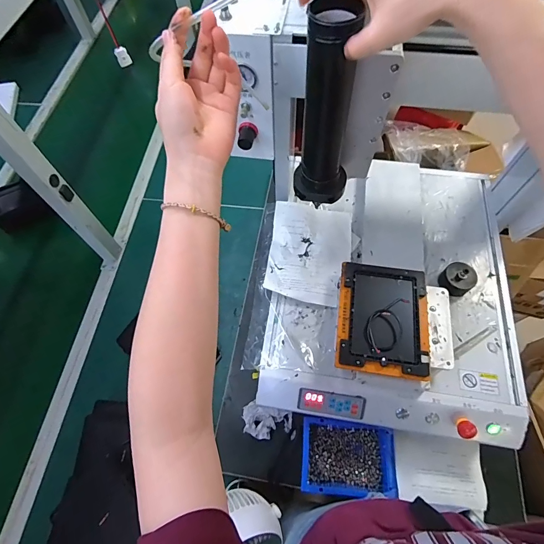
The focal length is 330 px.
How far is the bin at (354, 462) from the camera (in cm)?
62.4
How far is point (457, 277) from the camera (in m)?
0.613
